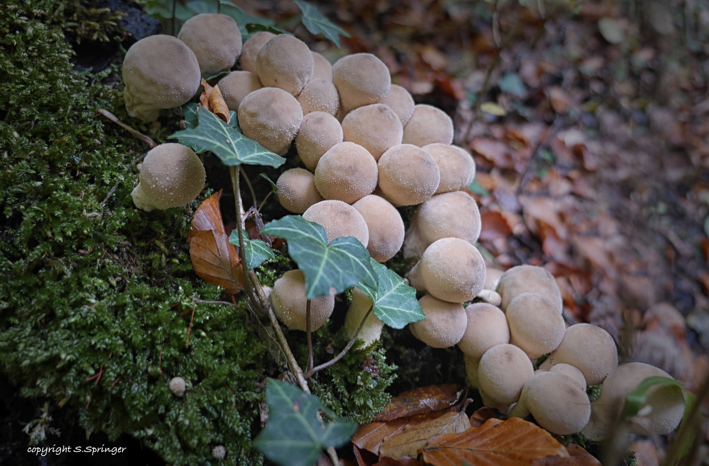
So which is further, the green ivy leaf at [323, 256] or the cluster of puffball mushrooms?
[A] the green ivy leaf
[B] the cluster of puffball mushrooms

[B] the cluster of puffball mushrooms

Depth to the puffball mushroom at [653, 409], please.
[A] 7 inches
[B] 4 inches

[A] 7 inches

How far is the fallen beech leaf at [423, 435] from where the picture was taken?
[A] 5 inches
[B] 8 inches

[B] 8 inches

